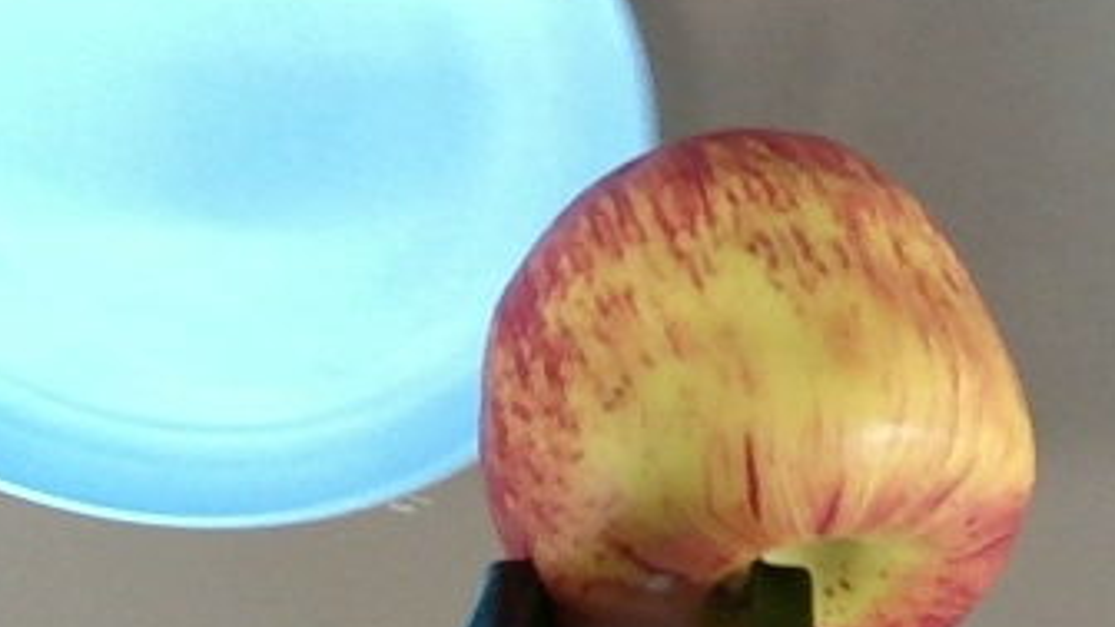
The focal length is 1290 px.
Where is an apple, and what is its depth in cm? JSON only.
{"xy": [751, 363], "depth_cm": 14.1}
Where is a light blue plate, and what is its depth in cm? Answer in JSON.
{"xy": [137, 64], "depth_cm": 27.4}
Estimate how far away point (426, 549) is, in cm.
36.1
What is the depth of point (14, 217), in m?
0.29
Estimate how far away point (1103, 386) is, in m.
0.37
